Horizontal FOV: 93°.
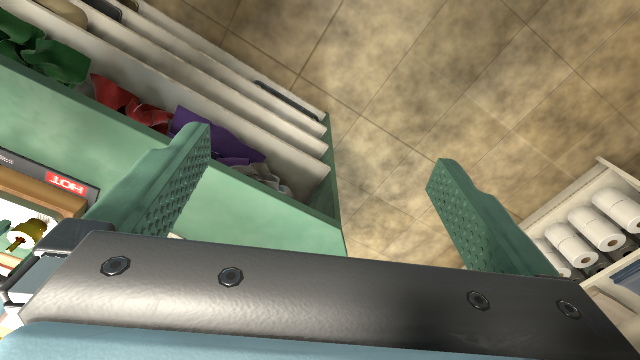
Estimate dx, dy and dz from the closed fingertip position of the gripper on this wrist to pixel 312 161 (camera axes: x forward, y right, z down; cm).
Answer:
(72.6, -2.4, -4.3)

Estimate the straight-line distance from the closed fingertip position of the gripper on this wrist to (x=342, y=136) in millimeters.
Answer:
1227

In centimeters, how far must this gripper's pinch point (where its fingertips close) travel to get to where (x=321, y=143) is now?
86.3

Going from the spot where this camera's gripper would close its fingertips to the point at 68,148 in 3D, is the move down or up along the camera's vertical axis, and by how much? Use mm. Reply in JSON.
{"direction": "up", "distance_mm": 40}

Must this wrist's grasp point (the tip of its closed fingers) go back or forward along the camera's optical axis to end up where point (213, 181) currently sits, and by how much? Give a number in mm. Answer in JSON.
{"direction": "forward", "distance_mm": 377}

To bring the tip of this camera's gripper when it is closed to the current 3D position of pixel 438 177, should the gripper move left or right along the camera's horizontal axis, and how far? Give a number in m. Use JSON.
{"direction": "right", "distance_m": 0.055}

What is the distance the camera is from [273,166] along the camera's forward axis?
885 mm

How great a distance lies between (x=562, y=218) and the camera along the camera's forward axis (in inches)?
59.60

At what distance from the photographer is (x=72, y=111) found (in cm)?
45.7

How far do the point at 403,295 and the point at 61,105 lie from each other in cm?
57.5

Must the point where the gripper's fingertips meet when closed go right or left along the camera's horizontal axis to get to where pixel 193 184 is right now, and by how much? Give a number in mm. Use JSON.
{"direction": "left", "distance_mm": 55}

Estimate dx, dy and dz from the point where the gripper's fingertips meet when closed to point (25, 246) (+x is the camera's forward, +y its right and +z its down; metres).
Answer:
(0.323, -0.461, 0.114)

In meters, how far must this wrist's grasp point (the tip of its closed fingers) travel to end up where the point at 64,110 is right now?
0.499

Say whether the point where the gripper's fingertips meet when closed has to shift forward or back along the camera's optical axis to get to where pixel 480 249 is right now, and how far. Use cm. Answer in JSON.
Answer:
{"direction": "back", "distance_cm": 4.2}

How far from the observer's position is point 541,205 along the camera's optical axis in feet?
5.232

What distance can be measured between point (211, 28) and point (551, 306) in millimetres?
1282

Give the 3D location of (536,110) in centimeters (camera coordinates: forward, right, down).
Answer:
(130.9, 92.8, -29.8)

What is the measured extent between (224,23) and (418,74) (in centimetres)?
76.2

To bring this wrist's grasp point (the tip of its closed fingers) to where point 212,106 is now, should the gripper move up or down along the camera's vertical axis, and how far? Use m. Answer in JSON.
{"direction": "up", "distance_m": 0.178}

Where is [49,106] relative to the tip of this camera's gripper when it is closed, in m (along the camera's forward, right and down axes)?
(0.300, -0.403, -0.098)
